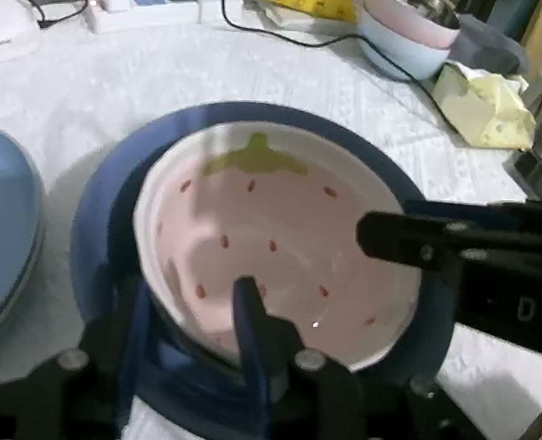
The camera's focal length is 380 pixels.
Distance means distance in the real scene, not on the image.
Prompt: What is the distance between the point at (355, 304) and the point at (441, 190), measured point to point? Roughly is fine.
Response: ~8 in

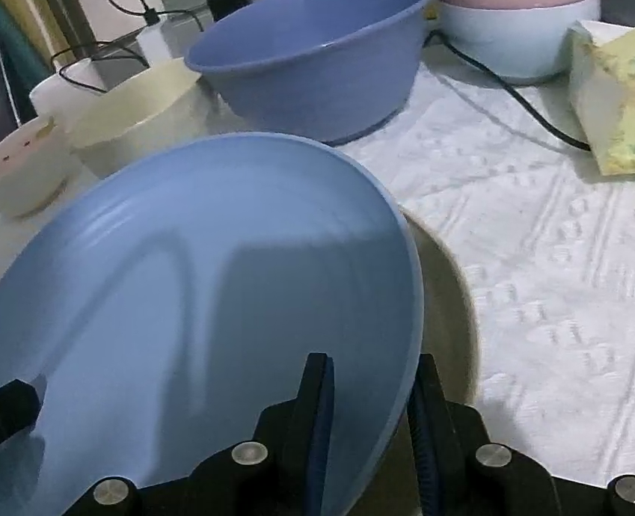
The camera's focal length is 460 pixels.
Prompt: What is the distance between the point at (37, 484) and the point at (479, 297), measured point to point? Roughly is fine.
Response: ~7 in

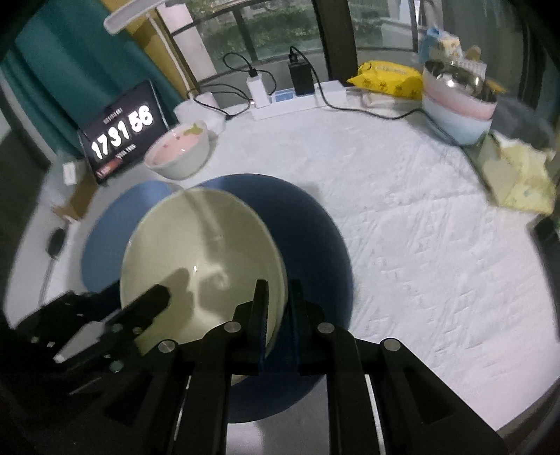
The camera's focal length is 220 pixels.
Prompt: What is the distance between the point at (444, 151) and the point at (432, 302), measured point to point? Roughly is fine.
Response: ~8 in

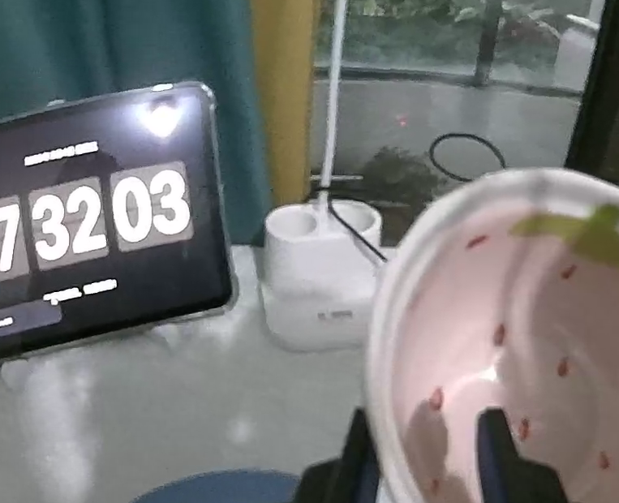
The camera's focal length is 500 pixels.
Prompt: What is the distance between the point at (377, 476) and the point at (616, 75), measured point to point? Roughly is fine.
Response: ~21 in

